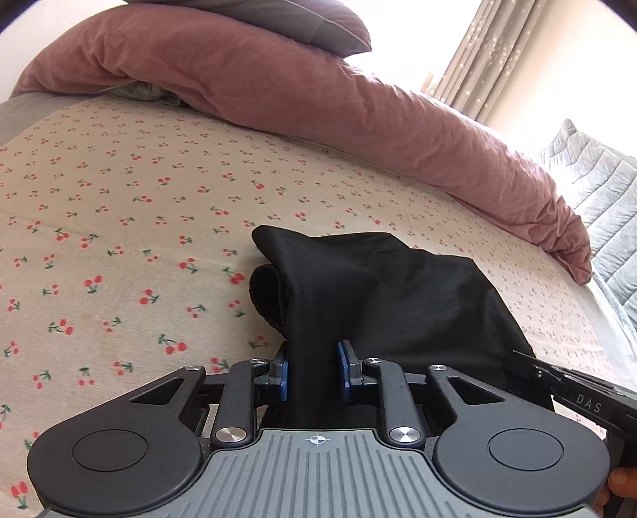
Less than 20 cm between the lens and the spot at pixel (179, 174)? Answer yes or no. No
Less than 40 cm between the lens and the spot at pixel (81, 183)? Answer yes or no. Yes
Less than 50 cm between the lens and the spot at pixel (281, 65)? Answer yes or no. Yes
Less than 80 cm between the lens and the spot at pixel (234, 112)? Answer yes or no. Yes
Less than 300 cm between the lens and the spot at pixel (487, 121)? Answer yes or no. Yes
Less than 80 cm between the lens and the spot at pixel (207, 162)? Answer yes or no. Yes
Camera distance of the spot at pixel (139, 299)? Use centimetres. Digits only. 16.7
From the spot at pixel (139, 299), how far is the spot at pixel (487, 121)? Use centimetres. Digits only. 276.6
